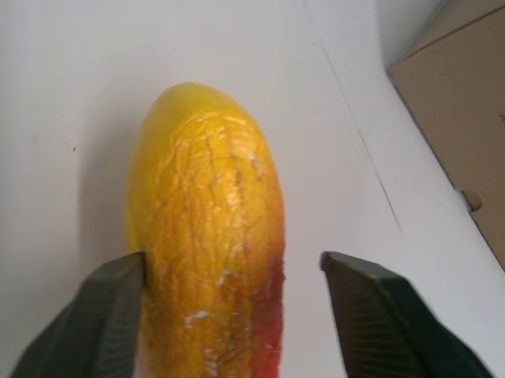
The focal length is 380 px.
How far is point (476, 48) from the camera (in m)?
0.217
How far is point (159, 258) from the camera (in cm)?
8.7
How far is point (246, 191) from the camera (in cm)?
8.8
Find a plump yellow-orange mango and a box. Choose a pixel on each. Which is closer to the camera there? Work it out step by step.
Plump yellow-orange mango: at (205, 220), depth: about 8.5 cm
Box: at (457, 77), depth: about 23.3 cm
Comparison: 8.5 < 23.3
Closer: plump yellow-orange mango
